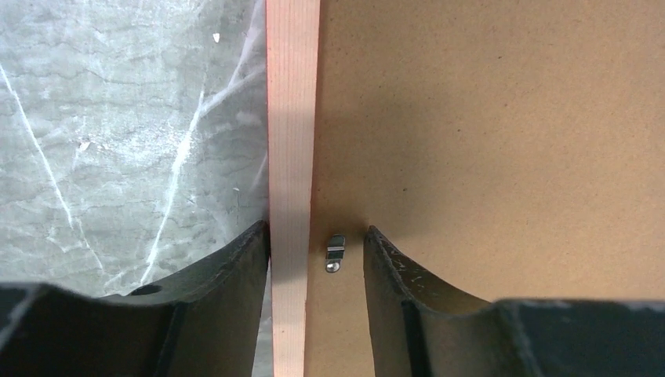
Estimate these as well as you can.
From the fingertips, how far forward (along the gripper axis) is the wood strip @ [292, 15] (centimetres)? Still 2.2cm.
What lateral correction lines the TCP up with the small metal clip (centimetres)? Maybe 0.9cm right.
How far left/right must the TCP travel to sit in line with the wood strip @ [292, 15] (centimetres)? For the wood strip @ [292, 15]: 0.6cm left.
